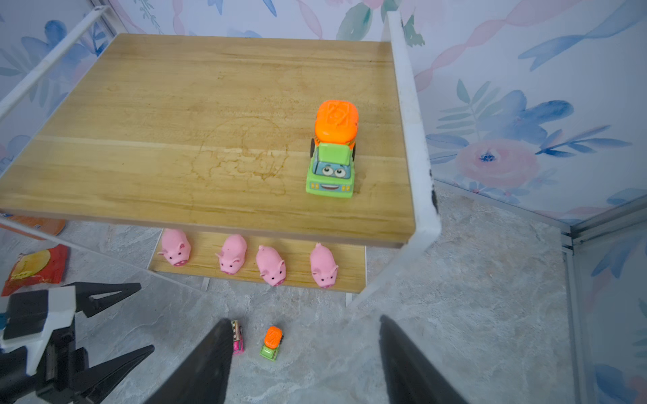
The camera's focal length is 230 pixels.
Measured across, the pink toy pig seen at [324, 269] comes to 3 centimetres.
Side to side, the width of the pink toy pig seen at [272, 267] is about 3 centimetres.
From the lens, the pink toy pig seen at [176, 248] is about 29 centimetres away.
